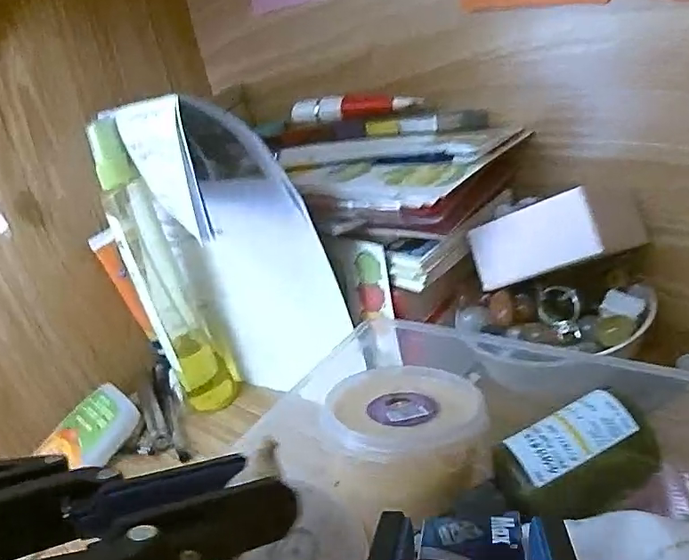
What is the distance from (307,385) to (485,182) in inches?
5.55

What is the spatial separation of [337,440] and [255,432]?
0.137ft

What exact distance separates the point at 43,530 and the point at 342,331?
0.648 feet

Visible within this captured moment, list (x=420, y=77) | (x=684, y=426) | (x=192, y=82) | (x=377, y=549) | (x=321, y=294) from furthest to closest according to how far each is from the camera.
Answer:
(x=192, y=82) → (x=420, y=77) → (x=321, y=294) → (x=684, y=426) → (x=377, y=549)

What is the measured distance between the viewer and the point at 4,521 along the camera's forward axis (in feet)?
0.406

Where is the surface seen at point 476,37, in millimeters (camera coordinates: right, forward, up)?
(70, 300, 147)

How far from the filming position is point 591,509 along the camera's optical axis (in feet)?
0.516

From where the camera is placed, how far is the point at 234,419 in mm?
370

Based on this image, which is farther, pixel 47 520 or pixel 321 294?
pixel 321 294

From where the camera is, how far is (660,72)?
237mm

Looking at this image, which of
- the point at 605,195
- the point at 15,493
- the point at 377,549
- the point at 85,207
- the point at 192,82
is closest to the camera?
the point at 377,549

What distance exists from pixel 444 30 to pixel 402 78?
0.154 feet

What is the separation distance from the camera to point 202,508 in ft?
0.424

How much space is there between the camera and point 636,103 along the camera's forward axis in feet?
0.832

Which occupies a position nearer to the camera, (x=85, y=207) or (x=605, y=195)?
(x=605, y=195)

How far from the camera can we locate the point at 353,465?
20.0 cm

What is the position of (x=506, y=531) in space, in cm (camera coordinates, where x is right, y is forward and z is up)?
(3.6, 11.3, -5.7)

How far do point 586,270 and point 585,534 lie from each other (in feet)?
0.560

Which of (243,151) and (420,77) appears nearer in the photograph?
(243,151)

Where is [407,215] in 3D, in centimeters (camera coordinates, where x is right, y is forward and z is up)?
(2.8, 25.7, 3.1)

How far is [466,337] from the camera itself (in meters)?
0.241

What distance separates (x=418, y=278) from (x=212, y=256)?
156mm

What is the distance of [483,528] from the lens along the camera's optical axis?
115 mm
